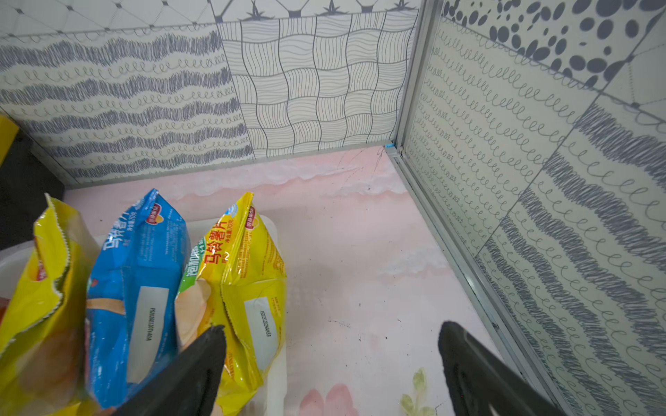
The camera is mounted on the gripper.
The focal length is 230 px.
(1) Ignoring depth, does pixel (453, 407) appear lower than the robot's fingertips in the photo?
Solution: Yes
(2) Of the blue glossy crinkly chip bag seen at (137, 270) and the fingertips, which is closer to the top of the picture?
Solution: The blue glossy crinkly chip bag seen at (137, 270)
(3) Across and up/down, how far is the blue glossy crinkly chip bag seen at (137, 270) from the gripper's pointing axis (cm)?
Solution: Left 16.1 cm, then down 4.5 cm
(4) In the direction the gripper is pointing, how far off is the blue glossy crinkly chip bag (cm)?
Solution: Approximately 8.6 cm
